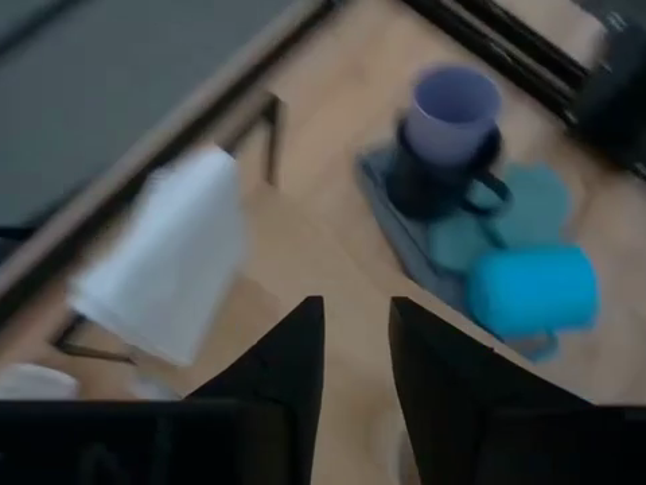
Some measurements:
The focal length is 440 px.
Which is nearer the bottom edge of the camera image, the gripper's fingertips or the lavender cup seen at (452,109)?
the gripper's fingertips

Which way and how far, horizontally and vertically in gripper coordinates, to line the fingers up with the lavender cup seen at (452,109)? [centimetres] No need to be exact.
right by 11 cm and up by 4 cm

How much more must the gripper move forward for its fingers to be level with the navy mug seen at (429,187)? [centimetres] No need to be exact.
approx. 32 cm

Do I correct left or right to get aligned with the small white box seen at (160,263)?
left

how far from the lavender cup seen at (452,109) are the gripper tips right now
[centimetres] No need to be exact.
approx. 34 cm

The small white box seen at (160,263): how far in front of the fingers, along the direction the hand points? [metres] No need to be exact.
approx. 0.13 m

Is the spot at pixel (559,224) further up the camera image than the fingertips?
yes

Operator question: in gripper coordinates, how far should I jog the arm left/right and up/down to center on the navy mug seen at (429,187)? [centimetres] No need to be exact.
right by 9 cm and down by 3 cm

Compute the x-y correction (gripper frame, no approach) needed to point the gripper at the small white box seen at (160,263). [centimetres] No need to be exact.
left by 10 cm and down by 4 cm

